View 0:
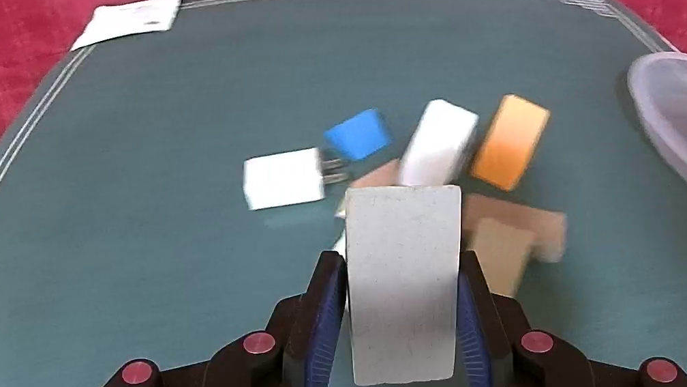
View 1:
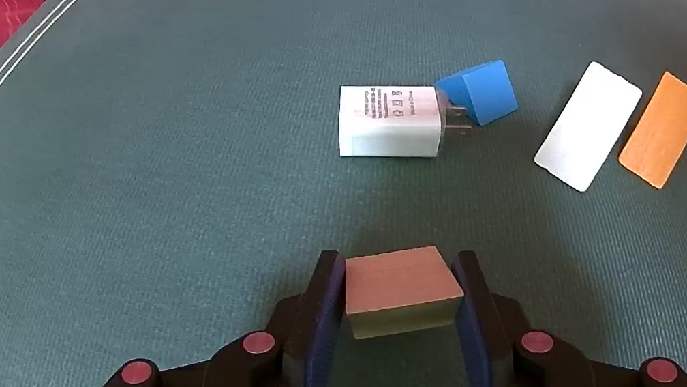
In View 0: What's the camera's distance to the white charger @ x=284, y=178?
Approximately 236 mm.

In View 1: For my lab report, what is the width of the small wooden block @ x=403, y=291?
The small wooden block @ x=403, y=291: about 29 mm.

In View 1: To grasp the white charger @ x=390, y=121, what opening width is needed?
Around 31 mm, I'd say.

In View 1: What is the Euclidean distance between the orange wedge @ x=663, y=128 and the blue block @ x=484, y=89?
~100 mm

